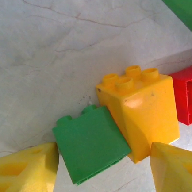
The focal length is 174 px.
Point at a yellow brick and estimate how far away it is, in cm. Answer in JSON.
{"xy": [141, 112], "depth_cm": 8.6}
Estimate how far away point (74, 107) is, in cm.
10.4
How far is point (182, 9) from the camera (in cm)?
11.2
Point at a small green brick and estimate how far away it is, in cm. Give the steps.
Location: (90, 145)
Endpoints: (62, 155), (116, 124)
Size in pixels = sqrt((116 - 62)^2 + (155 - 124)^2) = 62 px
Real size: about 3.2 cm
Depth = focal length * real size / size in pixels = 174 * 3.2 / 62 = 9.0 cm
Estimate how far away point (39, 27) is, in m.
0.09
